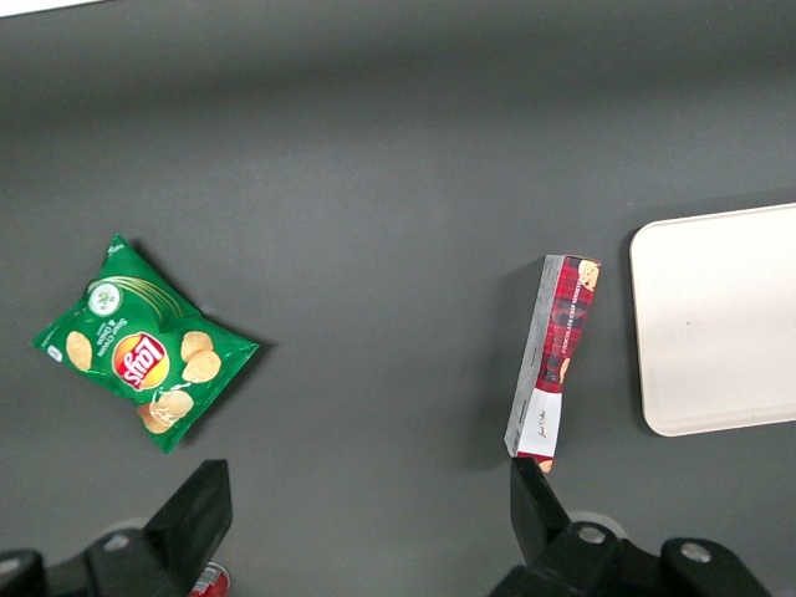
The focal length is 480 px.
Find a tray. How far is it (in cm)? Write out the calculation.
Location: (721, 317)
Edge pixels: (711, 215), (729, 428)
Span in pixels = √((729 - 711)² + (428 - 215)²) = 214 px
Actual span ≈ 26.7 cm
Distance from the camera = focal length · actual span / span in pixels = 480 · 26.7 / 214 = 59.9 cm
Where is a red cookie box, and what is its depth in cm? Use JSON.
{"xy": [557, 355], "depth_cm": 49.7}
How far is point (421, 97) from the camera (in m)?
0.552
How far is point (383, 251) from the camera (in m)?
0.568
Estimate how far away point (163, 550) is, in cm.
11.1
